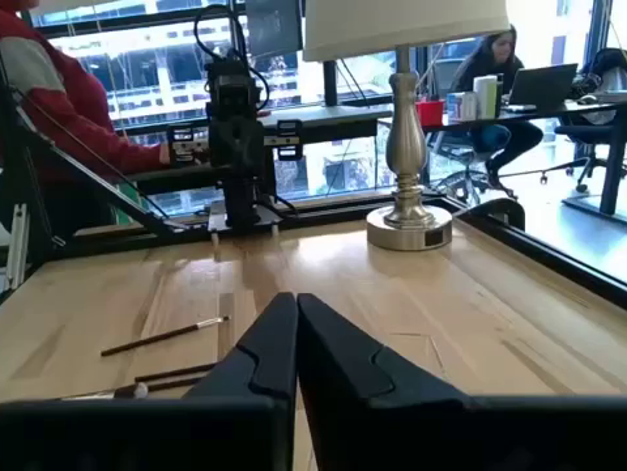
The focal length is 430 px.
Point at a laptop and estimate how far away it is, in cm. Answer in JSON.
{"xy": [542, 87], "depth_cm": 259.4}
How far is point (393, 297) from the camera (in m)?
0.496
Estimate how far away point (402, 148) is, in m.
0.611
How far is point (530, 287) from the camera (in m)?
0.484
